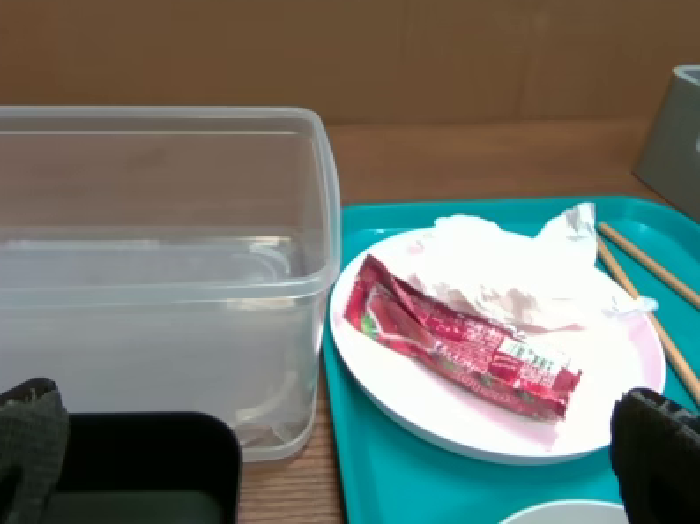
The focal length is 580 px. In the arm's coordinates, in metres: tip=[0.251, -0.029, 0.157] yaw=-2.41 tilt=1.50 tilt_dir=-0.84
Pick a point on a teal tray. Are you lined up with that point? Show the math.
Teal tray: pixel (413, 482)
Spot straight below the gripper: below the picture
Gap right in the picture ≈ 0.043 m
Gap up in the picture ≈ 0.100 m
Picture right, in the arm's axes = (cos(yaw), sin(yaw)) = (cos(-2.41), sin(-2.41)) = (-0.744, -0.668)
Picture up, in the arm's axes = (-sin(yaw), cos(yaw)) = (0.668, -0.744)
Move = gap right × picture right + gap up × picture up = 0.043 × (-0.744, -0.668) + 0.100 × (0.668, -0.744) = (0.035, -0.103) m
New position = tip + move = (0.251, -0.029) + (0.035, -0.103) = (0.286, -0.132) m
Distance to move = √(0.035² + (-0.103)²) = 0.109 m
Lined up (within 0.02 m)? 0.109 ≥ 0.02, so no
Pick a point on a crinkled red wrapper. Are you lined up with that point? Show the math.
Crinkled red wrapper: pixel (519, 373)
Spot straight below the gripper: below the picture
Gap right in the picture ≈ 0.104 m
Gap up in the picture ≈ 0.154 m
Picture right, in the arm's axes = (cos(yaw), sin(yaw)) = (cos(-2.41), sin(-2.41)) = (-0.744, -0.668)
Picture up, in the arm's axes = (-sin(yaw), cos(yaw)) = (0.668, -0.744)
Move = gap right × picture right + gap up × picture up = 0.104 × (-0.744, -0.668) + 0.154 × (0.668, -0.744) = (0.025, -0.184) m
New position = tip + move = (0.251, -0.029) + (0.025, -0.184) = (0.276, -0.213) m
Distance to move = √(0.025² + (-0.184)²) = 0.186 m
Lined up (within 0.02 m)? 0.186 ≥ 0.02, so no
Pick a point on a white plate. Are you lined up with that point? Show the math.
White plate: pixel (439, 411)
Spot straight below the gripper: below the picture
Gap right in the picture ≈ 0.060 m
Gap up in the picture ≈ 0.137 m
Picture right, in the arm's axes = (cos(yaw), sin(yaw)) = (cos(-2.41), sin(-2.41)) = (-0.744, -0.668)
Picture up, in the arm's axes = (-sin(yaw), cos(yaw)) = (0.668, -0.744)
Move = gap right × picture right + gap up × picture up = 0.060 × (-0.744, -0.668) + 0.137 × (0.668, -0.744) = (0.047, -0.142) m
New position = tip + move = (0.251, -0.029) + (0.047, -0.142) = (0.298, -0.171) m
Distance to move = √(0.047² + (-0.142)²) = 0.150 m
Lined up (within 0.02 m)? 0.150 ≥ 0.02, so no
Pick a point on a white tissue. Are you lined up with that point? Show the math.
White tissue: pixel (522, 279)
Spot straight below the gripper: below the picture
Gap right in the picture ≈ 0.121 m
Gap up in the picture ≈ 0.223 m
Picture right, in the arm's axes = (cos(yaw), sin(yaw)) = (cos(-2.41), sin(-2.41)) = (-0.744, -0.668)
Picture up, in the arm's axes = (-sin(yaw), cos(yaw)) = (0.668, -0.744)
Move = gap right × picture right + gap up × picture up = 0.121 × (-0.744, -0.668) + 0.223 × (0.668, -0.744) = (0.059, -0.247) m
New position = tip + move = (0.251, -0.029) + (0.059, -0.247) = (0.310, -0.276) m
Distance to move = √(0.059² + (-0.247)²) = 0.254 m
Lined up (within 0.02 m)? 0.254 ≥ 0.02, so no
